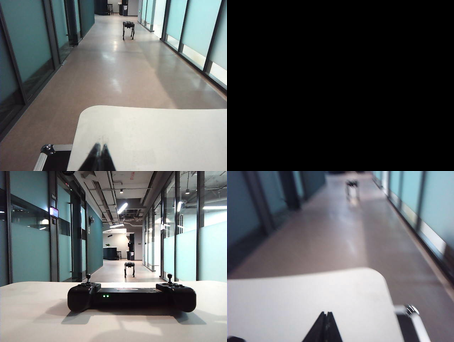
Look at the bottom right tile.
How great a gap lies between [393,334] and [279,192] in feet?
11.13

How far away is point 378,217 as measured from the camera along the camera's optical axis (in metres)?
3.03

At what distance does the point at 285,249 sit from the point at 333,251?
0.69m

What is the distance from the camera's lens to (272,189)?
284.8cm

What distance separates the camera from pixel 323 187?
600.8 centimetres

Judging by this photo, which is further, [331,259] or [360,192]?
[360,192]

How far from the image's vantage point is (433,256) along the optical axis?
1735mm

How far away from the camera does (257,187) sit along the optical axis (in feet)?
7.80

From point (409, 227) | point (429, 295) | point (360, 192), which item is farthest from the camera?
point (360, 192)

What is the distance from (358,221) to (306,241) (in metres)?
1.06

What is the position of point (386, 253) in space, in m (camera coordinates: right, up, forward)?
(0.526, 0.030, 1.917)

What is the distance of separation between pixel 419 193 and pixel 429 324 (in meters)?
1.67

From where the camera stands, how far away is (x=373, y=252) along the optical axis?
1957 millimetres

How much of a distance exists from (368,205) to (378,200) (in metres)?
0.52

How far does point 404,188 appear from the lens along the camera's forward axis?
2.74 m

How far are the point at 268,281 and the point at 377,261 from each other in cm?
149.5

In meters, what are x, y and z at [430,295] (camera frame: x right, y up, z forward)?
(0.707, -0.318, 1.300)

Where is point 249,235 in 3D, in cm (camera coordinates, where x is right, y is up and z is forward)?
(-126.5, 27.5, 220.5)

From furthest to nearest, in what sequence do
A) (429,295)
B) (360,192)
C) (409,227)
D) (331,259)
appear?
1. (360,192)
2. (409,227)
3. (331,259)
4. (429,295)

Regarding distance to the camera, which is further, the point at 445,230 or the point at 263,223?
the point at 263,223

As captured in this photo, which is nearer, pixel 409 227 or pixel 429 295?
pixel 429 295

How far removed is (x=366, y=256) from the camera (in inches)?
75.02

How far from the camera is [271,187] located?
2.84 meters
